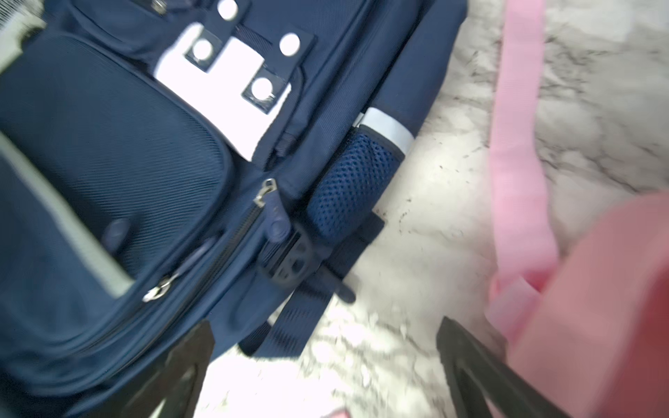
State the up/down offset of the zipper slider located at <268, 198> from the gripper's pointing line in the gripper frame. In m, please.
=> up 0.033 metres
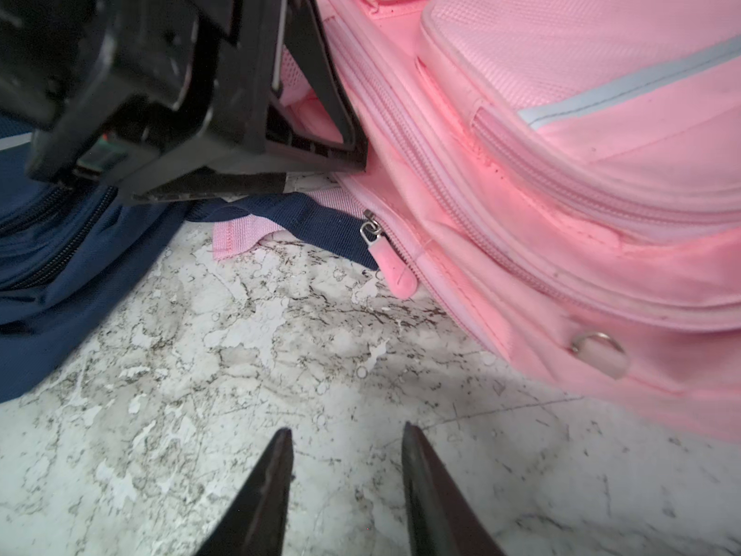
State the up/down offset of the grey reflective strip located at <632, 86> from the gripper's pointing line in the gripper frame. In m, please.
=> up 0.094 metres
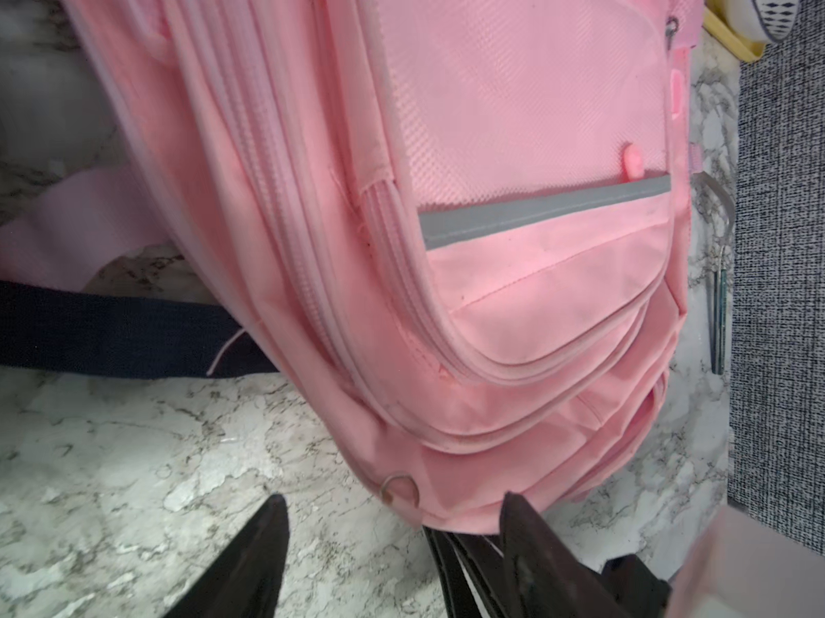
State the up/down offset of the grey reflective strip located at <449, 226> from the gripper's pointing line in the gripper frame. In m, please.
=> up 0.060 metres
